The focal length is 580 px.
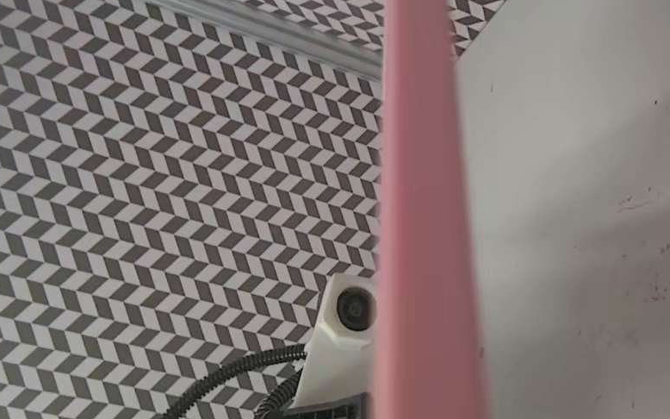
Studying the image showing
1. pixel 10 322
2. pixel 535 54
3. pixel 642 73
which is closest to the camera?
pixel 642 73

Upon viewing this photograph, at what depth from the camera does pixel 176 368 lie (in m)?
0.752

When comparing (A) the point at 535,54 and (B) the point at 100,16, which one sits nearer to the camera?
(A) the point at 535,54

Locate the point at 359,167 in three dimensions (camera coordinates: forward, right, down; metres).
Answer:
(0.865, 0.038, -0.055)

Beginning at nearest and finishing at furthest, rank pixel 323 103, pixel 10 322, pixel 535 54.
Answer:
pixel 535 54
pixel 10 322
pixel 323 103

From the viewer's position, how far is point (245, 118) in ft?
2.733

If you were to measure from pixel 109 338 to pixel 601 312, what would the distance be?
2.029 ft

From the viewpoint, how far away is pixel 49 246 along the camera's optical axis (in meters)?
0.737

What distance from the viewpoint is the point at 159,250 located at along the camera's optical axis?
0.772m

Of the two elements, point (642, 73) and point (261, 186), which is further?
point (261, 186)

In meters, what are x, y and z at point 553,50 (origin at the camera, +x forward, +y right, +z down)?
(0.448, 0.167, -0.112)

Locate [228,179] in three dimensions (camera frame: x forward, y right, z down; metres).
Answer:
(0.812, -0.147, -0.036)

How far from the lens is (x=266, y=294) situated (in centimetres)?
80.0

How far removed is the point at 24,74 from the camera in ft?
2.500

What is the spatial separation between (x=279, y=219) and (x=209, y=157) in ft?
0.410

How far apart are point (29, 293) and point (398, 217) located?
76.1 centimetres

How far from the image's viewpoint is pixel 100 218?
2.492 feet

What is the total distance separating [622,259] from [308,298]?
55.4cm

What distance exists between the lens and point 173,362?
75.3 cm

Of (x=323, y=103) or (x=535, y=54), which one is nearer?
(x=535, y=54)

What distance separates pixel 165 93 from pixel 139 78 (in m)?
0.038

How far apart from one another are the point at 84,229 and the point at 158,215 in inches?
3.67

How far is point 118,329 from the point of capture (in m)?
0.742
